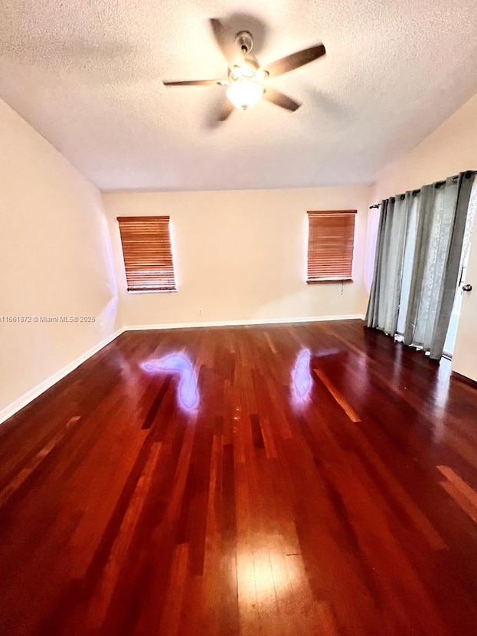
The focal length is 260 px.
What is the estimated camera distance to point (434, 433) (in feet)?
6.19

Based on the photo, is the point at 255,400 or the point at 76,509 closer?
the point at 76,509

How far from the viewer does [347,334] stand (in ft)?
13.7

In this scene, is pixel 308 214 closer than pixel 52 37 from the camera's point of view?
No

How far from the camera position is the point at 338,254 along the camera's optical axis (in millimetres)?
4808

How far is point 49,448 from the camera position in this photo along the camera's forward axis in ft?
6.26

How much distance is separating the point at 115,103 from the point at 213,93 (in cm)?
99

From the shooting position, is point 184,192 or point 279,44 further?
point 184,192

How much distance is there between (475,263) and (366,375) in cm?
153

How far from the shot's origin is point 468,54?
219cm

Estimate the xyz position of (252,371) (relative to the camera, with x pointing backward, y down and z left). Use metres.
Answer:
(-2.98, 0.62, -0.16)

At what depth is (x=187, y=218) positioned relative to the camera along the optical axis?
180 inches

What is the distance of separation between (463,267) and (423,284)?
1.68 ft

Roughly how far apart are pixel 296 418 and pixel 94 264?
3632 millimetres

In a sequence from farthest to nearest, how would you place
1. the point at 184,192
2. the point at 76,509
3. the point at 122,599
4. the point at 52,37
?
the point at 184,192 > the point at 52,37 > the point at 76,509 > the point at 122,599

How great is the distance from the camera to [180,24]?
189 centimetres

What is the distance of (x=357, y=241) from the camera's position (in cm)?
481

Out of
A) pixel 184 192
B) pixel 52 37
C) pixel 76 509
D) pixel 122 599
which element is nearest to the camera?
pixel 122 599

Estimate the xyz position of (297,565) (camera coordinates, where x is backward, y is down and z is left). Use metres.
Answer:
(-1.11, 1.08, -0.26)

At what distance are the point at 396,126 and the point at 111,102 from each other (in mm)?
3159

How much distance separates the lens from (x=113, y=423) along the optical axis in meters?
2.16

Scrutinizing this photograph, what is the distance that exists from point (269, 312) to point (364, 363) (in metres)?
2.22

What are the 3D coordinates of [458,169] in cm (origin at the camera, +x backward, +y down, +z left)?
(-287, -166, -247)
